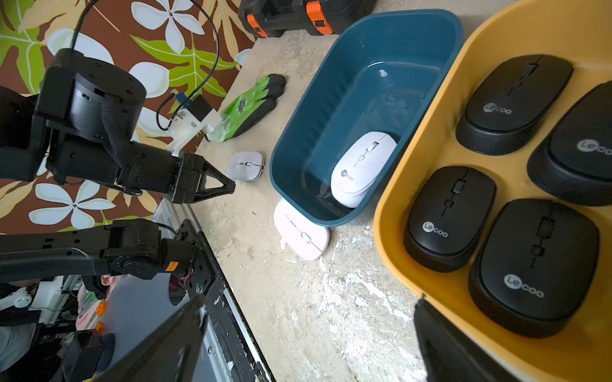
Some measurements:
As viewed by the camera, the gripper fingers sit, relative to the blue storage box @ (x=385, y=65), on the left.
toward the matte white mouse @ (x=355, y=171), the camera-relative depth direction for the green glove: closer
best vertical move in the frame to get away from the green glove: down
